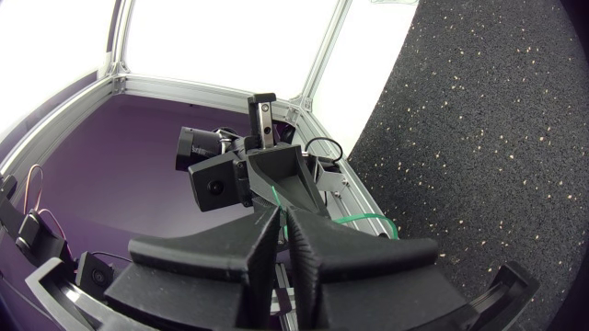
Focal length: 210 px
depth at the spot at pixel (375, 18) - 463 mm
distance from the spot at pixel (281, 289) to the spot at pixel (306, 63) - 729 mm
the spot at pixel (415, 65)/the spot at pixel (170, 121) farther from lens - the spot at pixel (170, 121)
distance camera to the spot at pixel (306, 63) - 734 mm
